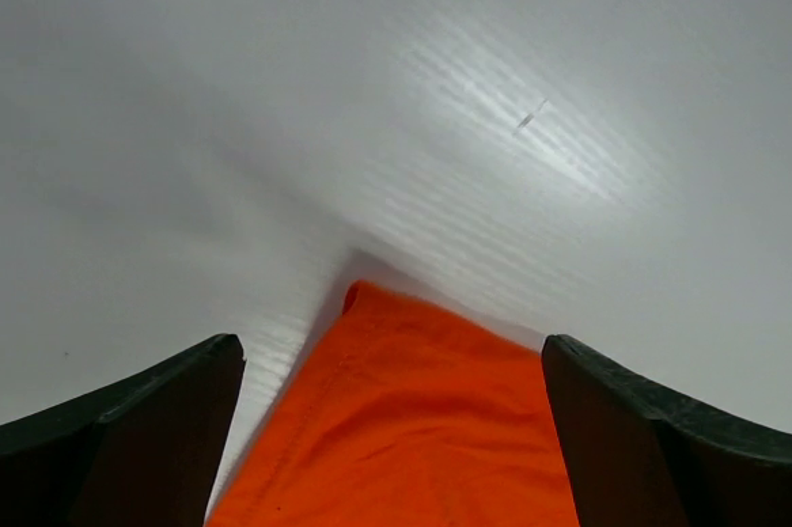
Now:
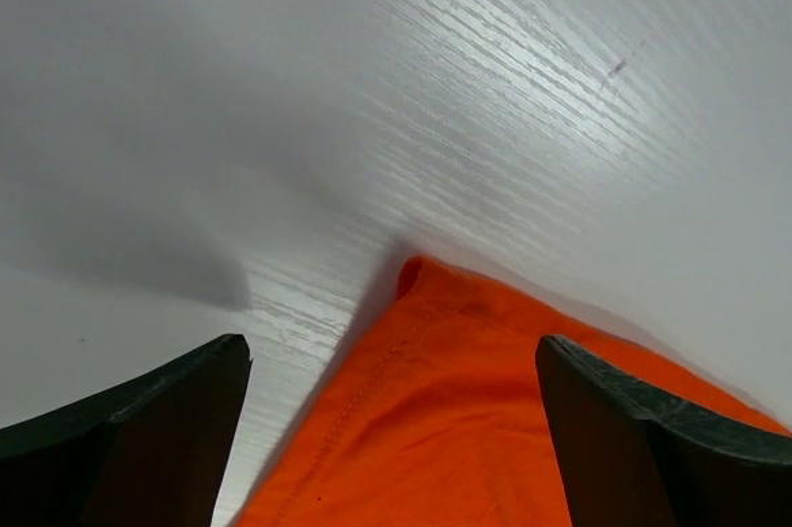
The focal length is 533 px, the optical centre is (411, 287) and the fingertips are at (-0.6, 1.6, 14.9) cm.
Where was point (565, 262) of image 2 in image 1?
[492, 286]
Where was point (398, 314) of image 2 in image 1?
[341, 331]
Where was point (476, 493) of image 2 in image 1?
[429, 507]
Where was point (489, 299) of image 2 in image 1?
[423, 318]
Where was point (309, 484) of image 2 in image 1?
[268, 494]
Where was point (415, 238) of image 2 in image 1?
[357, 263]
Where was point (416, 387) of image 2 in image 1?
[364, 401]
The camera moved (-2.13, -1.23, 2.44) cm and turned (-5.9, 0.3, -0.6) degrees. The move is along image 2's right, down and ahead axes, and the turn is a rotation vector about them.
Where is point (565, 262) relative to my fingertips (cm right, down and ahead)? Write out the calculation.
In image 1: (492, 286)
Lens distortion: small
With the camera's turn undone = (492, 286) rotated by (5.9, -0.3, 0.6) degrees = (490, 232)
Parallax in x = 490 − 565 = -75 px
Pixels from centre = 490 − 411 = 79 px
Depth = (focal length × move right − pixels from centre × move ahead) ÷ parallax = (533 × (-2.13) − 79 × 2.44) ÷ (-75) = (-1135.29 − 192.76) ÷ (-75) = -1328.05 ÷ (-75) = 17.7 cm
Right of the camera = (x − centre x) × depth ÷ focal length = (565 − 411) × 17.7 ÷ 533 = 5.1 cm
Down from the camera = (y − centre y) × depth ÷ focal length = (262 − 287) × 17.7 ÷ 533 = -0.8 cm
From the fingertips = (right, down, depth) − fingertips = (5.1, -0.8, 17.7) − (-0.6, 1.6, 14.9) = (5.7, -2.4, 2.8) cm
Between the fingers? no
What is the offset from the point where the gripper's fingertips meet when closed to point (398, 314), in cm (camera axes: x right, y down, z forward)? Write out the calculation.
In image 1: (341, 331)
Lens distortion: small
With the camera's turn undone = (341, 331) rotated by (5.9, -0.3, 0.6) degrees = (338, 275)
Parallax in x = 338 − 398 = -60 px
Pixels from centre = 338 − 411 = -73 px
Depth = (focal length × move right − pixels from centre × move ahead) ÷ parallax = (533 × (-2.13) − (-73) × 2.44) ÷ (-60) = (-1135.29 − (-178.12)) ÷ (-60) = -957.17 ÷ (-60) = 16.0 cm
Right of the camera = (x − centre x) × depth ÷ focal length = (398 − 411) × 16.0 ÷ 533 = -0.4 cm
Down from the camera = (y − centre y) × depth ÷ focal length = (314 − 287) × 16.0 ÷ 533 = 0.8 cm
From the fingertips = (right, down, depth) − fingertips = (-0.4, 0.8, 16.0) − (-0.6, 1.6, 14.9) = (0.2, -0.8, 1.1) cm
Between the fingers? maybe
